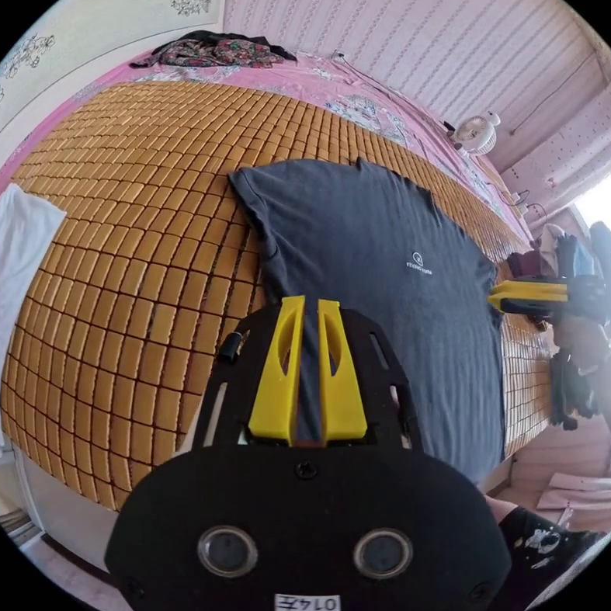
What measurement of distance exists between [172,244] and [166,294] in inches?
2.63

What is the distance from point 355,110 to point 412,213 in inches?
20.90

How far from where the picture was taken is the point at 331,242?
32.3 cm

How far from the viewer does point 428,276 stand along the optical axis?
0.38 m

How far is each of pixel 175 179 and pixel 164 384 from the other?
295 mm

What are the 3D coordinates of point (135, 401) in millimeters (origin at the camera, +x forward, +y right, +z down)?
(179, -181, 103)

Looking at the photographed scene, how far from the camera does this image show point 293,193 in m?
0.33

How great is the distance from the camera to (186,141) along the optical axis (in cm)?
30.5

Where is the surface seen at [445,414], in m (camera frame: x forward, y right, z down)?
(0.290, 0.227, 0.181)

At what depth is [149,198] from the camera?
9.92 inches

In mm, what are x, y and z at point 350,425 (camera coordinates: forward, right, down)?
(63, 14, 38)

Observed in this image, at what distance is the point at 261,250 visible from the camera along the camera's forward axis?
277mm

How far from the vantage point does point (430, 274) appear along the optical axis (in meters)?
0.38

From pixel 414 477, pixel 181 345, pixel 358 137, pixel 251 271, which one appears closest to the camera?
pixel 414 477

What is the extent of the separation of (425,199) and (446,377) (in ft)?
1.41

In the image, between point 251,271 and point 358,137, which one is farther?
point 358,137

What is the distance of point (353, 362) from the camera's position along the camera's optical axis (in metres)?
0.08

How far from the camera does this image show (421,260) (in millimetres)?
386

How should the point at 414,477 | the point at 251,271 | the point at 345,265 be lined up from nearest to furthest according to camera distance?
the point at 414,477 → the point at 251,271 → the point at 345,265

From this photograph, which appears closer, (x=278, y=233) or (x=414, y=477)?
(x=414, y=477)

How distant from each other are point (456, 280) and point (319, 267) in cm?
33.4

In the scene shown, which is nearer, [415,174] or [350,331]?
[350,331]

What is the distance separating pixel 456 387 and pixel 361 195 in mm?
402
